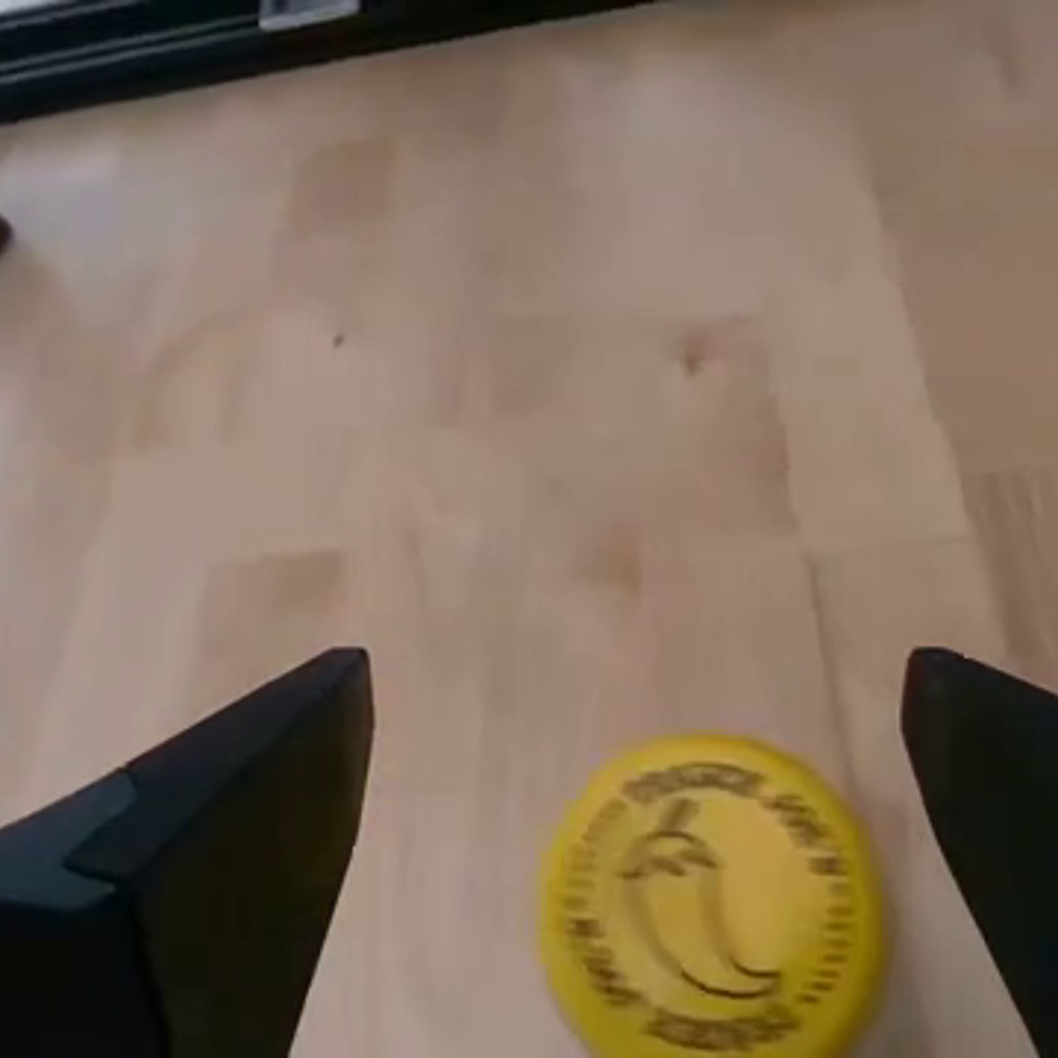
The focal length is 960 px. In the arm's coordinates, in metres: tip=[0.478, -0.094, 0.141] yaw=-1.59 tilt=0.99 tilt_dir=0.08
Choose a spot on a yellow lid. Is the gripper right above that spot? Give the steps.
Yellow lid: pixel (712, 897)
Where the gripper would land: (655, 803)
Gap right in the picture ≈ 0.006 m
Gap up in the picture ≈ -0.013 m
Picture right, in the arm's axes = (cos(yaw), sin(yaw)) = (cos(-1.59), sin(-1.59)) = (-0.019, -1.000)
Picture up, in the arm's axes = (-sin(yaw), cos(yaw)) = (1.000, -0.019)
Move = gap right × picture right + gap up × picture up = 0.006 × (-0.019, -1.000) + (-0.013) × (1.000, -0.019) = (-0.013, -0.006) m
New position = tip + move = (0.478, -0.094) + (-0.013, -0.006) = (0.465, -0.100) m
Distance to move = √((-0.013)² + (-0.006)²) = 0.014 m
Lined up (within 0.02 m)? 0.014 < 0.02, so yes
